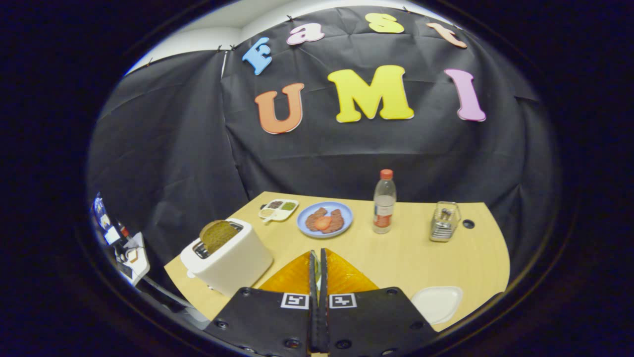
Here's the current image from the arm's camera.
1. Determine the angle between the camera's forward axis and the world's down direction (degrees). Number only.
69
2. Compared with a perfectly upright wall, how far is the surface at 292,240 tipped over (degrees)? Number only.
90
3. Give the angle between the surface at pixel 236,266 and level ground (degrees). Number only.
89
